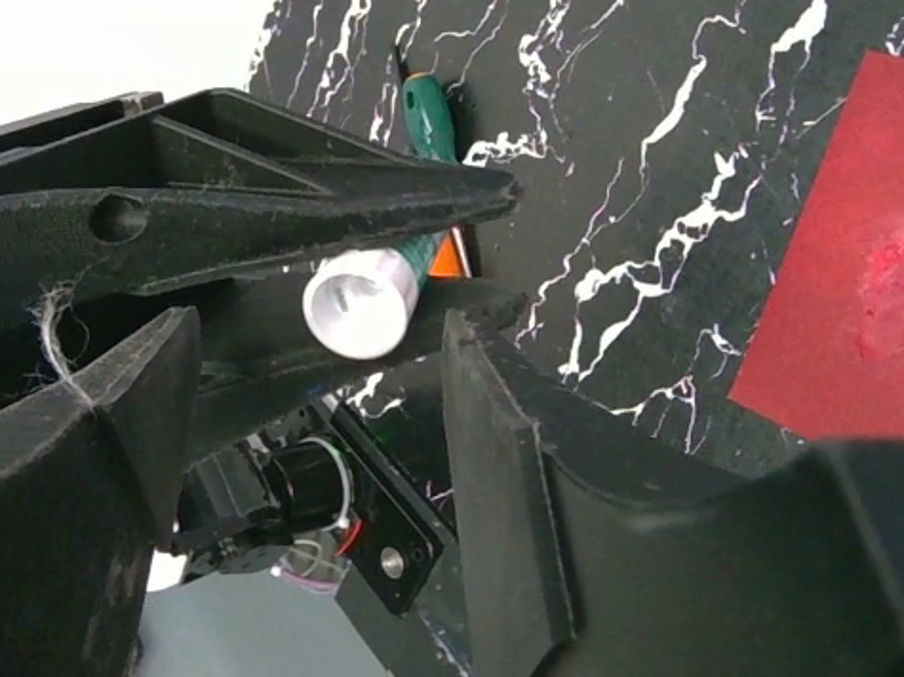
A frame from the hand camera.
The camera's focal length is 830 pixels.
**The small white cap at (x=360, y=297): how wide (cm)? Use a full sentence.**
To fit around the small white cap at (x=360, y=297), the fingers should spread 2.3 cm.

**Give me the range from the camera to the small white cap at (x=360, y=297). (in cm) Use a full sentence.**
From where the picture was taken, the small white cap at (x=360, y=297) is about 15.6 cm away.

